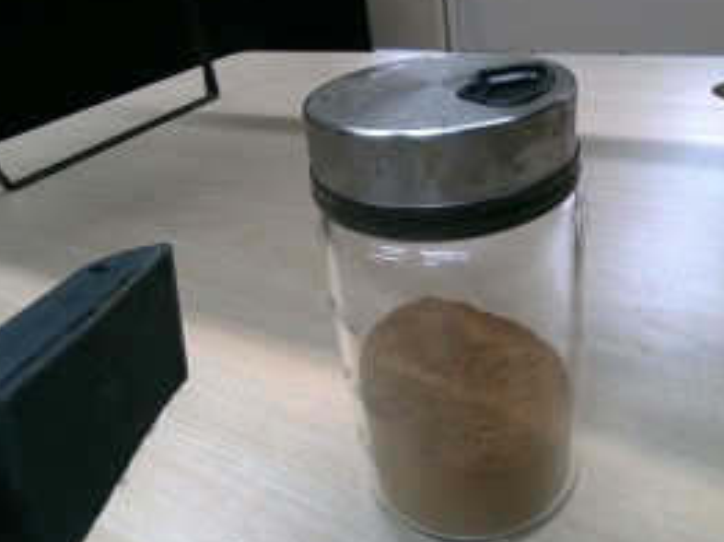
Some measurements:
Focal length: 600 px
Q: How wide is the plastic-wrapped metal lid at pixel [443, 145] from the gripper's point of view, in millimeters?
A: 50 millimeters
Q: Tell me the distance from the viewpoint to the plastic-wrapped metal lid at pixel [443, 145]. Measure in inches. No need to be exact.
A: 4 inches
